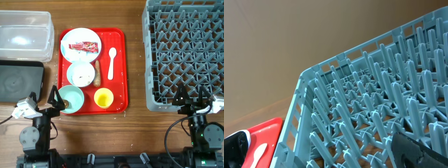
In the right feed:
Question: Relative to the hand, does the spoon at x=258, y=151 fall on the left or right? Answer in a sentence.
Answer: To line up with the spoon at x=258, y=151, the gripper must shift left.

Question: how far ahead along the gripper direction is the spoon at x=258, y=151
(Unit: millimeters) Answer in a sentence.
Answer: To be level with the spoon at x=258, y=151, the gripper must still advance 230 mm.

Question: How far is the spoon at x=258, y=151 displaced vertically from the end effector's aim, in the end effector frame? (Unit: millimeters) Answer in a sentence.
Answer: The up/down offset of the spoon at x=258, y=151 from the tool axis, in the tool frame, is 277 mm down.

